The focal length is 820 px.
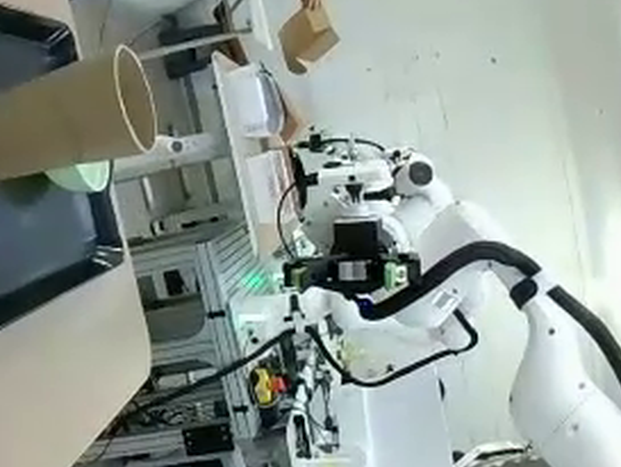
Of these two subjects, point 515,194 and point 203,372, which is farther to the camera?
point 515,194

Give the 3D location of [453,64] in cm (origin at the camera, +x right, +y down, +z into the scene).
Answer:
(88.5, -102.4, 492.8)

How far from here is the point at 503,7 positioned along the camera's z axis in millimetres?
4887

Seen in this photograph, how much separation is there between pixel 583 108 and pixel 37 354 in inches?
184.84

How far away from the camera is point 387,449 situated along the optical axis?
2789 millimetres

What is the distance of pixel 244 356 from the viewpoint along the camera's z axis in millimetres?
2381

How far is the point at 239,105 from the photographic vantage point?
2.412m

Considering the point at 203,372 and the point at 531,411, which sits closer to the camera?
the point at 531,411

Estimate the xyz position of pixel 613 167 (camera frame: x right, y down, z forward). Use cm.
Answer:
(180.9, -41.3, 471.1)

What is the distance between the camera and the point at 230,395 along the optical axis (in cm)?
243.5

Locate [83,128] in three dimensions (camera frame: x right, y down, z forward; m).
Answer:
(-0.168, -0.080, 0.599)

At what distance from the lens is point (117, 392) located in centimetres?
89.8

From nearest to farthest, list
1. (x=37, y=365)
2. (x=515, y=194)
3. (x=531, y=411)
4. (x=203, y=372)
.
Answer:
(x=37, y=365) < (x=531, y=411) < (x=203, y=372) < (x=515, y=194)

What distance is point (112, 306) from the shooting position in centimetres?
94.9

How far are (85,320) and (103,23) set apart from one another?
3.304 meters

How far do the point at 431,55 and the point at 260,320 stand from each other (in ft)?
9.370

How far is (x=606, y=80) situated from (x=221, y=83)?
310.2 cm

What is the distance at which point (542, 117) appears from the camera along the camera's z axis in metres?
4.958

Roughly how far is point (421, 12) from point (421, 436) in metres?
2.929

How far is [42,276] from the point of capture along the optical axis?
2.485ft

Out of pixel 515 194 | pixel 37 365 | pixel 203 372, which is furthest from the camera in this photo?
pixel 515 194

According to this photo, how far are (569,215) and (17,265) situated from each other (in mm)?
4698
